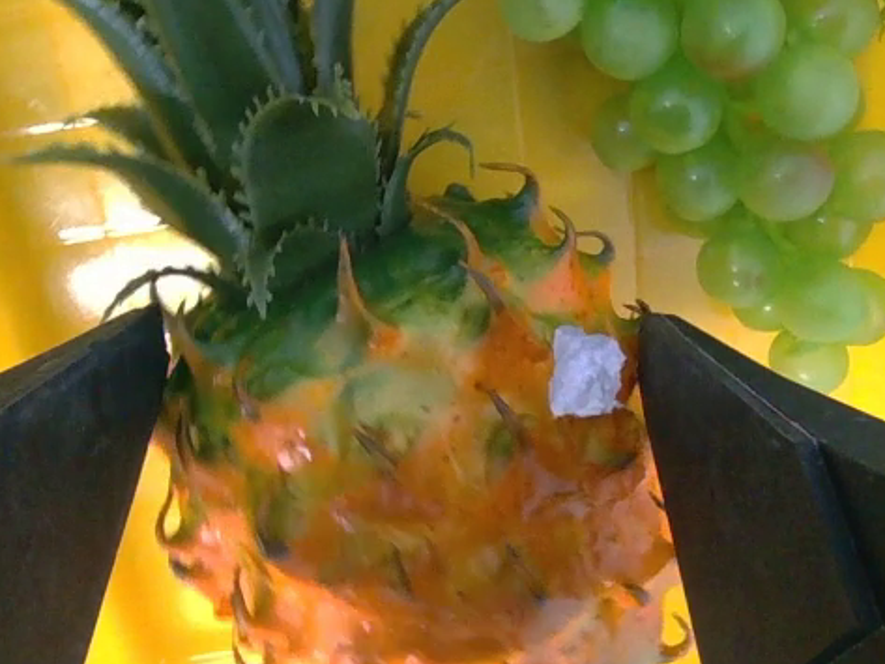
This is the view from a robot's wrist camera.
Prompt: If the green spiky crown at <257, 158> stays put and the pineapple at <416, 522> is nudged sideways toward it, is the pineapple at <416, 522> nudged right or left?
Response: left

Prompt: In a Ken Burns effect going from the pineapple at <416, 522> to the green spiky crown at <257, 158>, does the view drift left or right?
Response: left

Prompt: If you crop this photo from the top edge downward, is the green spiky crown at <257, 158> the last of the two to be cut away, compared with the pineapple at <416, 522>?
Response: no

